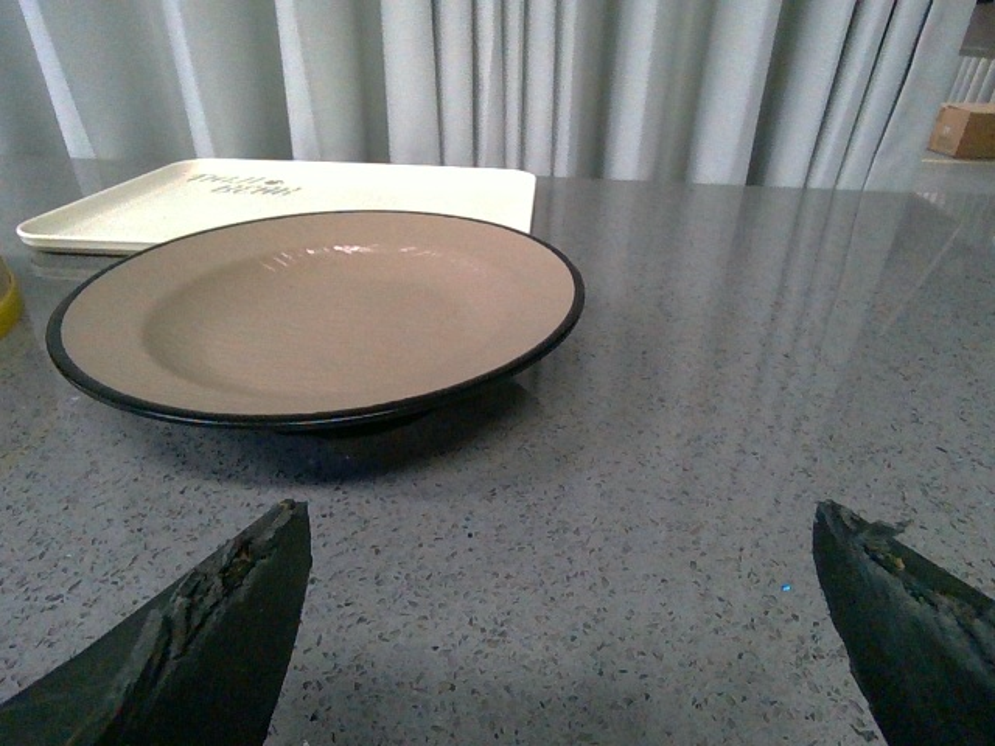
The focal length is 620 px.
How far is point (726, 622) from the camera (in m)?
0.184
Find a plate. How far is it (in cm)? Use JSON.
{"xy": [319, 319], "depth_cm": 31.8}
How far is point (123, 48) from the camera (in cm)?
69.4
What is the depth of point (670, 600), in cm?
19.0
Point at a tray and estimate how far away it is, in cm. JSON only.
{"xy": [198, 195], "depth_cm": 59.9}
